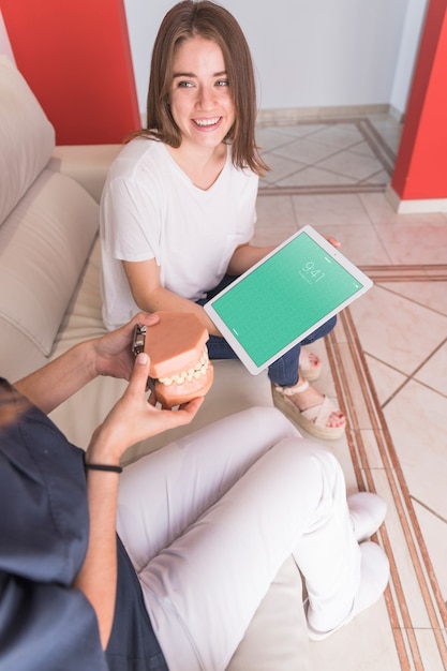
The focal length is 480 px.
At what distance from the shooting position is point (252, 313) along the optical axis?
105 centimetres

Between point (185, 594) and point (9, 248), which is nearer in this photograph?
point (185, 594)

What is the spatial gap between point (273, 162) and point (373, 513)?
2612 mm

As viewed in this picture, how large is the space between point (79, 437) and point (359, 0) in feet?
12.2

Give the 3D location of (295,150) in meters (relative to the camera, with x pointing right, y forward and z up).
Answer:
(0.51, 3.42, 1.32)

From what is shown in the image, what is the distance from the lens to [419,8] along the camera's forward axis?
3.33 metres

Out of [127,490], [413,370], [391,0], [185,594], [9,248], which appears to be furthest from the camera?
[391,0]

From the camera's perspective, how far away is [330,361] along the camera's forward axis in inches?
69.5

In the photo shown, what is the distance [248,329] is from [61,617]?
681 mm

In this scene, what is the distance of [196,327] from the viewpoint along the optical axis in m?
0.78

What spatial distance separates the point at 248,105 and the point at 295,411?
0.90m

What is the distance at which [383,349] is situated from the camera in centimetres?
180

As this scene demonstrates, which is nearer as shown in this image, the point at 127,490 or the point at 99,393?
the point at 127,490

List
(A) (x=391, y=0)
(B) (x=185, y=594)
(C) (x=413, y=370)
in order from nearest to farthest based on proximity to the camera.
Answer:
(B) (x=185, y=594)
(C) (x=413, y=370)
(A) (x=391, y=0)

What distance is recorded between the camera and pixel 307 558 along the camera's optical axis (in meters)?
0.89

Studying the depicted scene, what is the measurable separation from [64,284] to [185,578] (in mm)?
890

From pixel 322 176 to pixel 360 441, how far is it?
6.81 ft

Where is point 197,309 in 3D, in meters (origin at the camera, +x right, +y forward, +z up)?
(-0.06, 1.17, 0.06)

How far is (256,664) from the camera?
72cm

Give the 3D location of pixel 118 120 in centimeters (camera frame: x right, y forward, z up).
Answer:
(-50, 229, 102)

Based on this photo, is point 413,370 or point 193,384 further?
point 413,370

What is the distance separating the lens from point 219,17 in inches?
41.1

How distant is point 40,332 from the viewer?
118 cm
